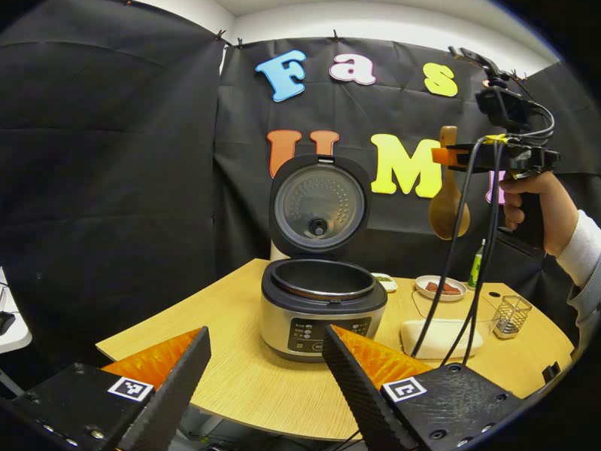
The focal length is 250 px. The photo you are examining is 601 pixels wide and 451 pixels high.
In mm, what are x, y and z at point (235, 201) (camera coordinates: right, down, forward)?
(-303, -128, 1078)

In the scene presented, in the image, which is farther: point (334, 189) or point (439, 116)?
point (439, 116)

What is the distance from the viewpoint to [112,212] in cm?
64.4

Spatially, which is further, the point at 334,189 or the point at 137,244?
the point at 137,244

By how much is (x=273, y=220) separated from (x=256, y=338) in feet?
0.933

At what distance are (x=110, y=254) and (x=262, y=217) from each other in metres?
0.669

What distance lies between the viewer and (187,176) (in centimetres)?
92.1

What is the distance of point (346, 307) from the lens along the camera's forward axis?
1.081ft

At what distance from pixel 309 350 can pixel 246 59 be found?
1462mm

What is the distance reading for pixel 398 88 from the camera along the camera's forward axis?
0.931 metres

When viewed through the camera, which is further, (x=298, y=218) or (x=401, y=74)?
(x=401, y=74)

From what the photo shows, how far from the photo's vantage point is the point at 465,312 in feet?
1.794

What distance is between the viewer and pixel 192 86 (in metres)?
0.847

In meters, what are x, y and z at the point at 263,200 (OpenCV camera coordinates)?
(-0.164, -0.127, 1.062)

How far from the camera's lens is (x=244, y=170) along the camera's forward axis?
1047 millimetres

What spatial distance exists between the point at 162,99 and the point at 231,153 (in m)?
0.437

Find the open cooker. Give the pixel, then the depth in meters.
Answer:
(322,308), 0.330 meters

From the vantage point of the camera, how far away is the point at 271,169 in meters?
1.050
